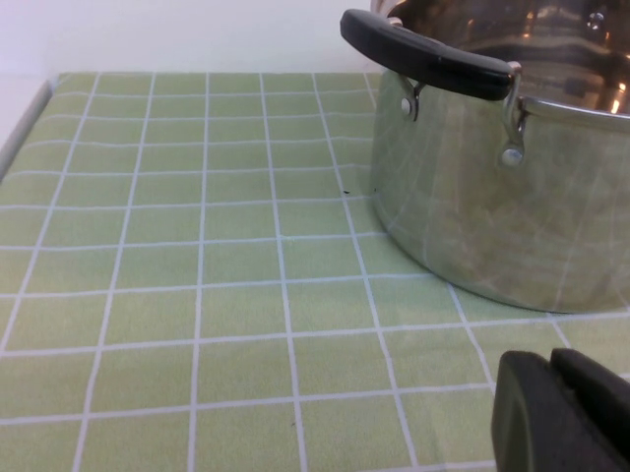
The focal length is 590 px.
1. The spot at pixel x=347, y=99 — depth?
22.5in
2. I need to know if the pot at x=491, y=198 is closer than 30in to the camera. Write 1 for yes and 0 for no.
1
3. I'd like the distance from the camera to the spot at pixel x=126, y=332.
13.3in
